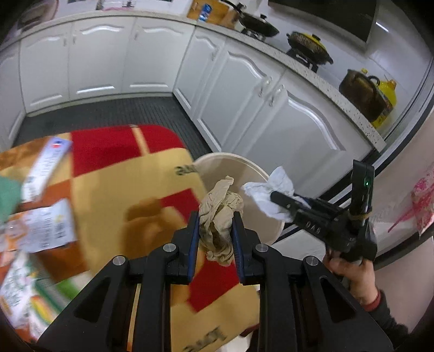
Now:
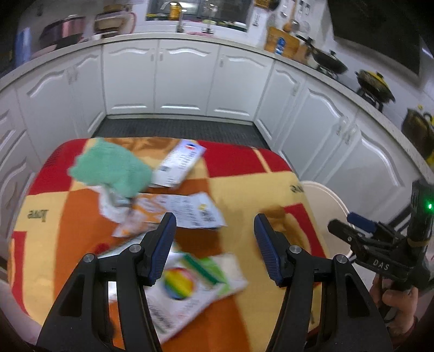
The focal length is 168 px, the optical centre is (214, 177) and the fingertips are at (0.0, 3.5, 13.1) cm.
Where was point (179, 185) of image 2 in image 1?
[39, 196]
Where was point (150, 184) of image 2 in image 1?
[21, 200]
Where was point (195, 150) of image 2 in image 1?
[61, 147]
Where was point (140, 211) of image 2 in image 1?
[7, 238]
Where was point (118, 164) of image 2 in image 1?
out of view
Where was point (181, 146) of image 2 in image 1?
[48, 146]
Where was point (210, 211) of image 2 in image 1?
[65, 222]
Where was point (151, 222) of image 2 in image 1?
[13, 249]
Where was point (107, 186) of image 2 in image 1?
out of view
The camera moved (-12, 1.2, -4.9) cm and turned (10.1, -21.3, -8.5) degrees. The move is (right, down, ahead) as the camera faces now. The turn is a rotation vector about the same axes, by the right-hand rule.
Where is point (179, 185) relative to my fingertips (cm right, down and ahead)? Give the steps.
Match in image 1: (39, 196)
Lens distortion: too large to triangulate
Depth ~ 26.3 cm
Right of the camera ~ -5.7 cm
Down from the camera ~ 1.3 cm
From the fingertips = (right, down, depth) - fingertips = (-5.7, 1.3, 26.3) - (0.0, 3.5, 13.1) = (-5.7, -2.2, 13.2) cm
Between the fingers? no
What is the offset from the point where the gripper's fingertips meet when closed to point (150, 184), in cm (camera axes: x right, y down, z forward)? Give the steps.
Match in image 1: (21, 200)
Lens distortion: too large to triangulate
Depth ~ 23.9 cm
Right of the camera ~ -9.6 cm
Down from the camera ~ 1.1 cm
From the fingertips = (right, down, depth) - fingertips = (-9.6, 1.1, 23.9) - (0.0, 3.5, 13.1) = (-9.6, -2.4, 10.8) cm
Between the fingers? no
